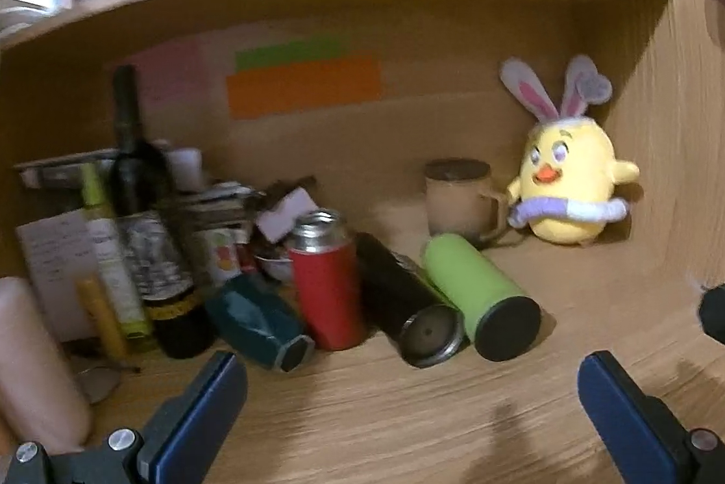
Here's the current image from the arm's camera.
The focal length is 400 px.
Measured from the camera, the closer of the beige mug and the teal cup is the teal cup.
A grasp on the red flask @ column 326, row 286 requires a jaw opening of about 5.8cm.
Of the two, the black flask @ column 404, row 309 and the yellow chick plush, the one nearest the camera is the black flask.
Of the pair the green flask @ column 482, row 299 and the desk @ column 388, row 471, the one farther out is the green flask.
